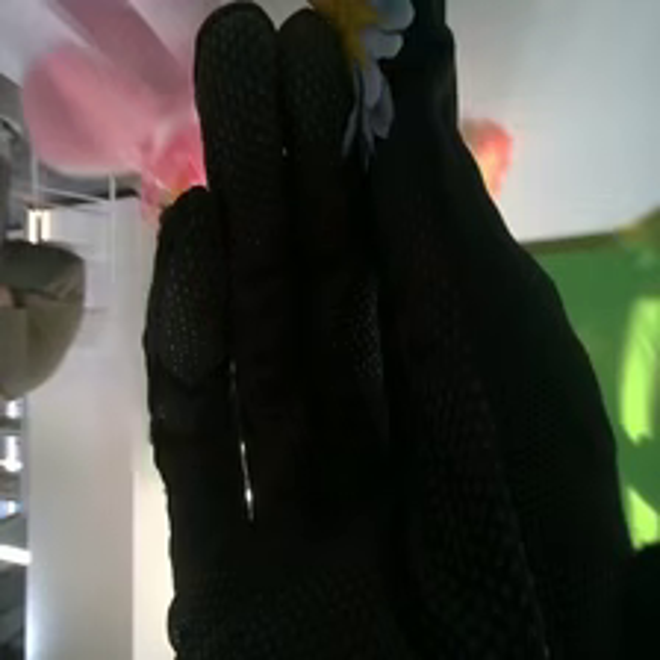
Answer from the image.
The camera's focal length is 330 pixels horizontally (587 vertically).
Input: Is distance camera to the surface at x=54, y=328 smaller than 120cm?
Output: No
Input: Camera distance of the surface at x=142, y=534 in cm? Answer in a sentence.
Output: It's 256cm away.
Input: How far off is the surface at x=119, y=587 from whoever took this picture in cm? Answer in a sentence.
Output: That's 254cm.
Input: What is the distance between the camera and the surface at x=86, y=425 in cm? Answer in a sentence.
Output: The depth is 257cm.
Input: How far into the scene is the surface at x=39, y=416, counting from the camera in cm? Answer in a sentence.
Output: It's about 260cm away.
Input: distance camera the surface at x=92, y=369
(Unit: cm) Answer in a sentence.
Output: It's roughly 257cm from the lens.
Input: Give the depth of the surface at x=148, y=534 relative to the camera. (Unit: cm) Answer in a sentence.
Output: The camera is 257cm from the surface at x=148, y=534.
